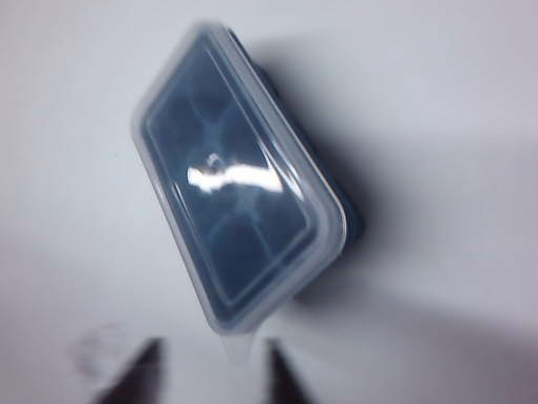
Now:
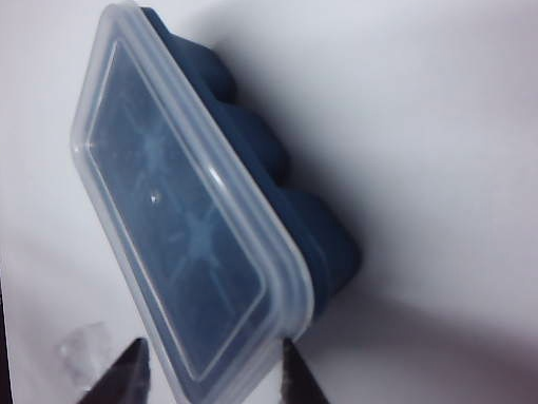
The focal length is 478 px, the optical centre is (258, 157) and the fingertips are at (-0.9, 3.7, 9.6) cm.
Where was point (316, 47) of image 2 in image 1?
[348, 71]
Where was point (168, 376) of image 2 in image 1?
[202, 303]
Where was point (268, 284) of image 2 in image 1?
[311, 220]
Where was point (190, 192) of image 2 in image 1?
[244, 162]
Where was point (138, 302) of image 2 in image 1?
[181, 248]
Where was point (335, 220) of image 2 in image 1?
[349, 193]
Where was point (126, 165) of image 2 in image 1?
[183, 140]
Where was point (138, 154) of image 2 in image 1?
[197, 132]
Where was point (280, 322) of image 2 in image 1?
[318, 251]
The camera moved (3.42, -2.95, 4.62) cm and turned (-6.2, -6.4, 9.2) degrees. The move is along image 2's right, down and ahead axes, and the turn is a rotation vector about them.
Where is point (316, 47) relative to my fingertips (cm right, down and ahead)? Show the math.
In image 1: (348, 71)
Lens distortion: small
Corrected for the turn = (348, 71) rotated by (6.2, 6.4, -9.2) degrees = (388, -5)
Disparity in x = 388 - 316 = 72 px
Pixels from centre = 388 - 258 = 130 px
Depth = (focal length * move right - pixels from centre * move ahead) / disparity = (478 * 3.42 - 130 * 4.62) / 72 = (1634.76 - 600.6) / 72 = 1034.16 / 72 = 14.4 cm
Right of the camera = (x - centre x) * depth / focal length = (316 - 258) * 14.4 / 478 = 1.7 cm
Down from the camera = (y - centre y) * depth / focal length = (47 - 157) * 14.4 / 478 = -3.3 cm
Offset = (right, down, depth) - fingertips = (1.7, -3.3, 14.4) - (-0.9, 3.7, 9.6) = (2.6, -7.0, 4.8) cm
Between the fingers? no
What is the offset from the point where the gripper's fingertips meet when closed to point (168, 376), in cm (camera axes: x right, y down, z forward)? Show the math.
In image 1: (202, 303)
Lens distortion: small
Corrected for the turn = (202, 303) rotated by (6.2, 6.4, -9.2) degrees = (275, 250)
Disparity in y = 250 - 376 = -126 px
Pixels from centre = 250 - 157 = 93 px
Depth = (focal length * move down - pixels from centre * move ahead) / disparity = (478 * (-2.95) - 93 * 4.62) / (-126) = (-1410.1 - 429.66) / (-126) = -1839.76 / (-126) = 14.6 cm
Right of the camera = (x - centre x) * depth / focal length = (168 - 258) * 14.6 / 478 = -2.7 cm
Down from the camera = (y - centre y) * depth / focal length = (376 - 157) * 14.6 / 478 = 6.7 cm
Offset = (right, down, depth) - fingertips = (-2.7, 6.7, 14.6) - (-0.9, 3.7, 9.6) = (-1.8, 3.0, 5.0) cm
Between the fingers? no
